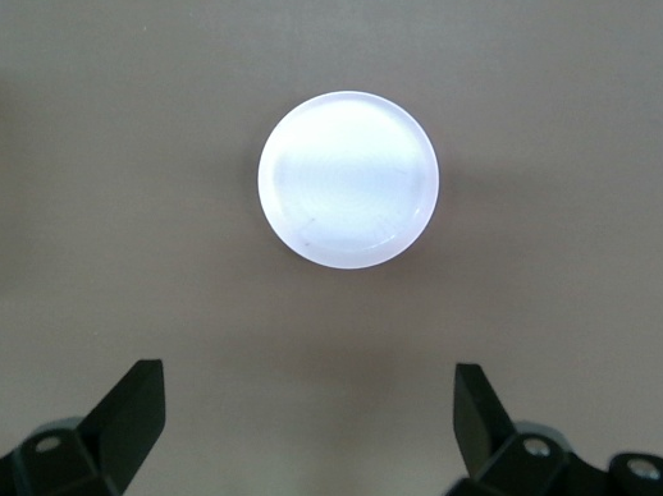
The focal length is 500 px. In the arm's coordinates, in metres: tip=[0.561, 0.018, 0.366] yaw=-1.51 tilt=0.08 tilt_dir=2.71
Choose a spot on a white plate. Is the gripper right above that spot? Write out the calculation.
White plate: at (347, 170)
Spot straight below the gripper: (345, 188)
Offset right in the picture ≈ 0.003 m
Offset up in the picture ≈ 0.019 m
Picture right, in the arm's axes = (cos(yaw), sin(yaw)) = (cos(-1.51), sin(-1.51)) = (0.061, -0.998)
Picture up, in the arm's axes = (-sin(yaw), cos(yaw)) = (0.998, 0.061)
Move = offset right * picture right + offset up * picture up = 0.003 * (0.061, -0.998) + 0.019 * (0.998, 0.061) = (0.019, -0.002) m
New position = tip + move = (0.561, 0.018) + (0.019, -0.002) = (0.580, 0.016) m
Distance to move = sqrt(0.019^2 + (-0.002)^2) = 0.019 m
Lined up (within 0.02 m)? 0.019 < 0.02, so yes
